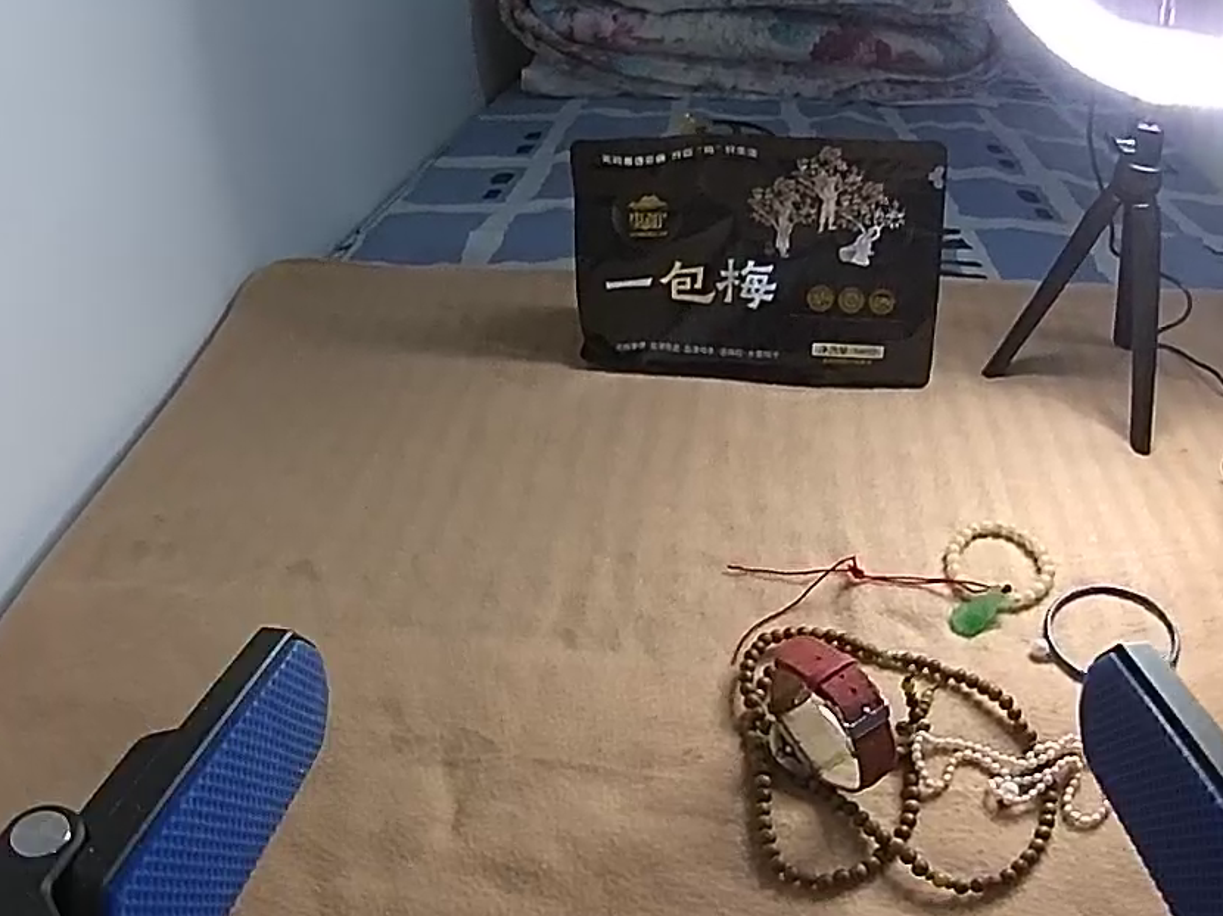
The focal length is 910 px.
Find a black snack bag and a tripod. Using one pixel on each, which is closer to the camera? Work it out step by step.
Black snack bag: pixel (737, 255), depth ≈ 58.5 cm
Tripod: pixel (1130, 196), depth ≈ 52.0 cm
Compare the depths: 52.0 < 58.5
Closer: tripod
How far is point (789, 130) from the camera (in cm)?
113.3
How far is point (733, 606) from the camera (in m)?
0.431
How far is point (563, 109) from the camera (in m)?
1.212
